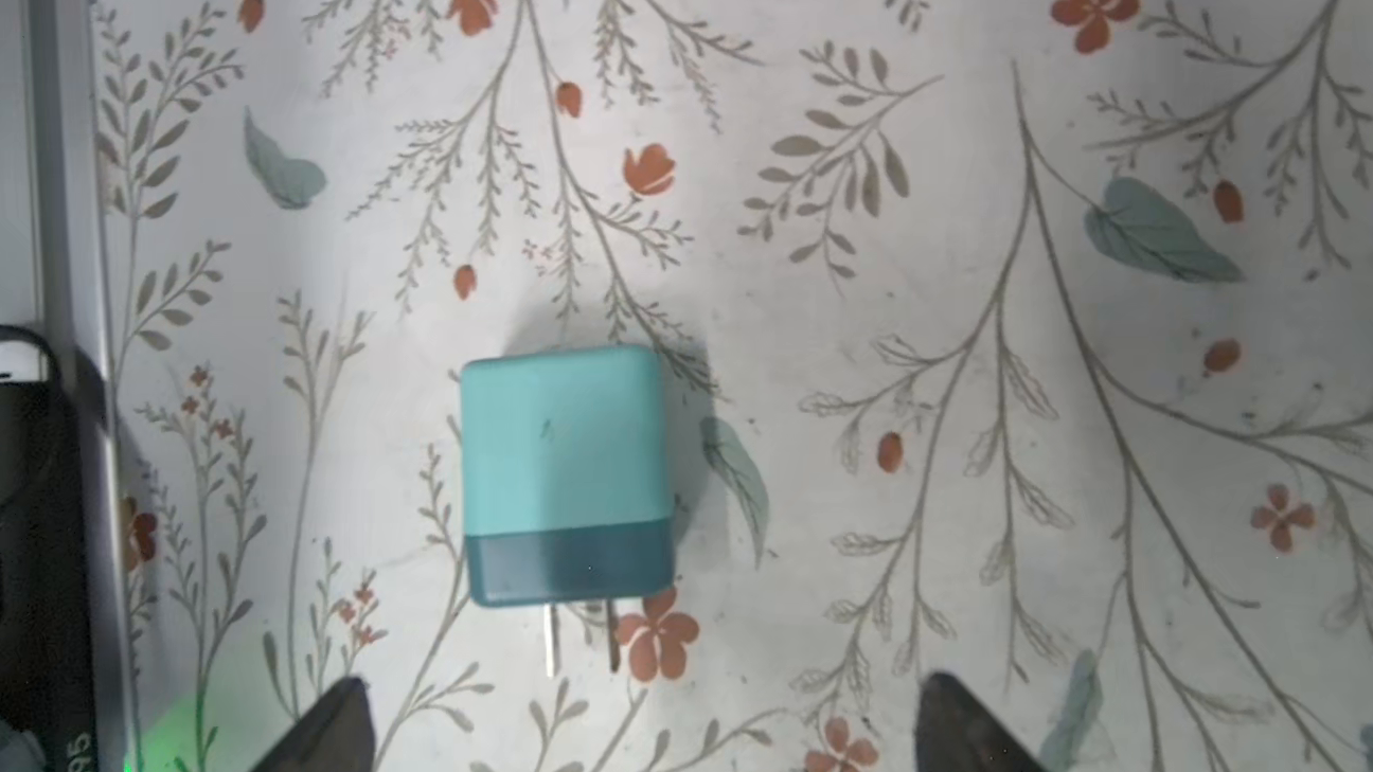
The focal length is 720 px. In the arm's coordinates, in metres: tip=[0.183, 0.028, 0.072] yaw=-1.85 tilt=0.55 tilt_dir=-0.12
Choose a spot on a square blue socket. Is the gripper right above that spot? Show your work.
Square blue socket: pixel (566, 414)
Where the gripper would land: (662, 576)
Error right in the picture ≈ -0.017 m
Error up in the picture ≈ 0.036 m
Picture right, in the arm's axes = (cos(yaw), sin(yaw)) = (cos(-1.85), sin(-1.85)) = (-0.276, -0.961)
Picture up, in the arm's axes = (-sin(yaw), cos(yaw)) = (0.961, -0.276)
Move = error right · picture right + error up · picture up = -0.017 · (-0.276, -0.961) + 0.036 · (0.961, -0.276) = (0.039, 0.006) m
New position = tip + move = (0.183, 0.028) + (0.039, 0.006) = (0.222, 0.034) m
Length of the move = √(0.039² + 0.006²) = 0.039 m
Lined up (within 0.02 m)? 0.039 ≥ 0.02, so no
